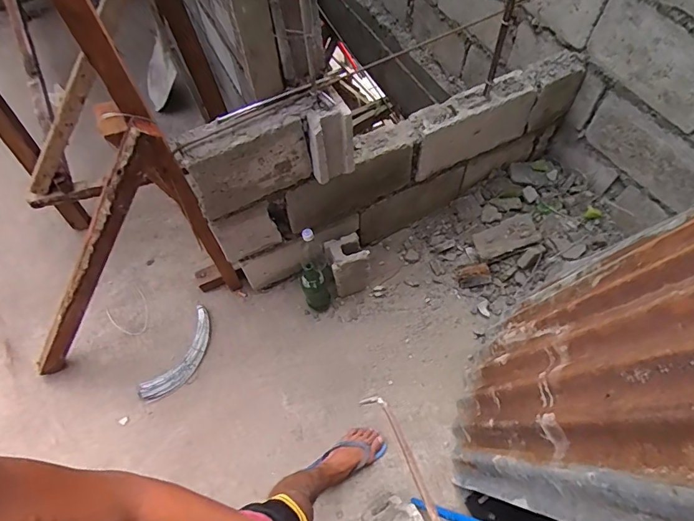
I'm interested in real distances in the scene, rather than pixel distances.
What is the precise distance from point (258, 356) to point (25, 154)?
0.902m

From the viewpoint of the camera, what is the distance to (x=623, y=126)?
4.373ft

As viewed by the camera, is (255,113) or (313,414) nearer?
(255,113)

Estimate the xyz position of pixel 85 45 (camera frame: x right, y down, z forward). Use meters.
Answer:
(-0.425, -0.350, 0.711)

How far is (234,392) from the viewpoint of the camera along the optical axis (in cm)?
138.7

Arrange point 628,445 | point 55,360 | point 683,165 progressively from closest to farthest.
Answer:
point 628,445 → point 683,165 → point 55,360

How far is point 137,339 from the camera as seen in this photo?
1.528 m

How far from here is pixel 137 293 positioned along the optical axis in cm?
163.0

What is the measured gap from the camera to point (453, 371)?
132.8 cm

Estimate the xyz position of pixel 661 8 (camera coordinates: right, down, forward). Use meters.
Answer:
(0.803, -0.643, 1.117)

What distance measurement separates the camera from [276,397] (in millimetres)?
1358

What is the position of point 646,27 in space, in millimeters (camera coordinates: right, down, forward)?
(797, -621, 1165)

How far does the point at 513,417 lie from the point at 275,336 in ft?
2.678

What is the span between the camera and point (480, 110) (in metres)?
1.301

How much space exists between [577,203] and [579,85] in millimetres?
387

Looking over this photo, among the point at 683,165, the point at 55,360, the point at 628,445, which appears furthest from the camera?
the point at 55,360

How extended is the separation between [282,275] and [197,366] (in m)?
0.407

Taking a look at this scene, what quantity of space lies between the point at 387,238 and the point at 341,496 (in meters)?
0.844

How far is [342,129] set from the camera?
1.034m

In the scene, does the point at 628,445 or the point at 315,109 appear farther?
the point at 315,109

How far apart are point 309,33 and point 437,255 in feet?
2.895

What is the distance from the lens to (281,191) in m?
1.170
